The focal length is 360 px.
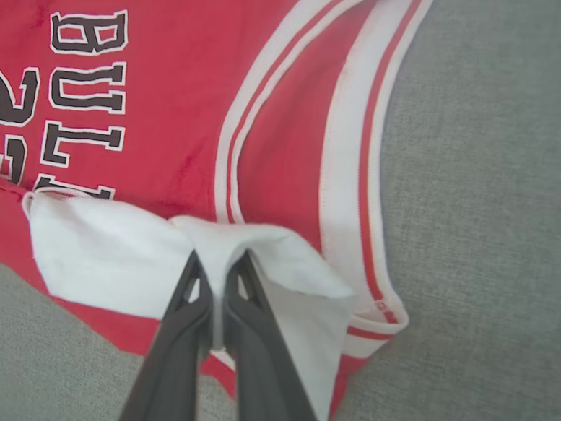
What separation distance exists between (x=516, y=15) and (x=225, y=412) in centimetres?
21.0

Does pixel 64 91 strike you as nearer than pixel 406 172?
No

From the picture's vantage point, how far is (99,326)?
17.6 cm

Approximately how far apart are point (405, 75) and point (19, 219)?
206 millimetres

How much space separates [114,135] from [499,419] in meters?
0.215

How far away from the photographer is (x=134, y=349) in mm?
172

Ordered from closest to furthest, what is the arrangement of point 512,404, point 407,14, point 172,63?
point 512,404, point 407,14, point 172,63

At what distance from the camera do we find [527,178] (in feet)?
0.498

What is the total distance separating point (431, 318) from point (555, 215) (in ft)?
0.191

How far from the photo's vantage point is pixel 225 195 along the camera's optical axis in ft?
0.566

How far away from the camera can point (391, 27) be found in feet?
0.551

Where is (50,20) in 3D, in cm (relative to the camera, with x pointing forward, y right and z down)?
(21.1, -15.2, -12.8)

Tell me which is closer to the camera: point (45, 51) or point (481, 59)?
point (481, 59)

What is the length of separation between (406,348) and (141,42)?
0.663ft

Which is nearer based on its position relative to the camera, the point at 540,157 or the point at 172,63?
the point at 540,157

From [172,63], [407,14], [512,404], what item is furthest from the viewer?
[172,63]

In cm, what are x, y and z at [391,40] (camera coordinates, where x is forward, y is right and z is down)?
(16.7, 4.9, -7.6)

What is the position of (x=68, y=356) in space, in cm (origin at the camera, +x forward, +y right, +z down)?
(18.4, -11.6, 8.2)

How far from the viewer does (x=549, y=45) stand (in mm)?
158

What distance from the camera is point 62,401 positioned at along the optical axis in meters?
0.185

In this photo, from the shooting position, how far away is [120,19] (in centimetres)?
19.8

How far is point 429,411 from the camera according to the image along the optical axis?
14.9 cm

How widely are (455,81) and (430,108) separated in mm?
15
